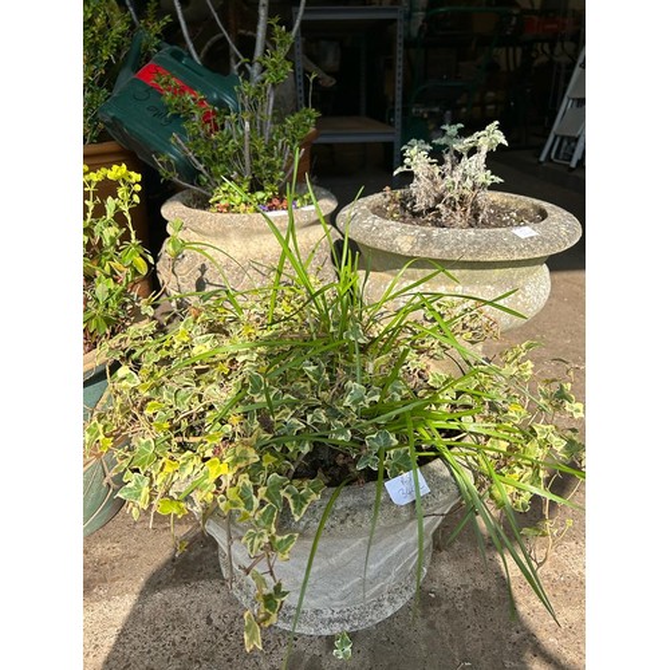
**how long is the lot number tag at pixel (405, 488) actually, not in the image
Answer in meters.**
0.06 meters

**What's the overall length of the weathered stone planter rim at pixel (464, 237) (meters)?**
0.48 meters

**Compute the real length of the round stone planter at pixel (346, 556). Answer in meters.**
0.38 meters

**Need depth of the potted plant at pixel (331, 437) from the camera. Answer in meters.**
1.35 meters

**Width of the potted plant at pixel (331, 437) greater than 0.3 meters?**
yes

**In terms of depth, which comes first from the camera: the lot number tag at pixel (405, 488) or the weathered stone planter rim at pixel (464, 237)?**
the lot number tag

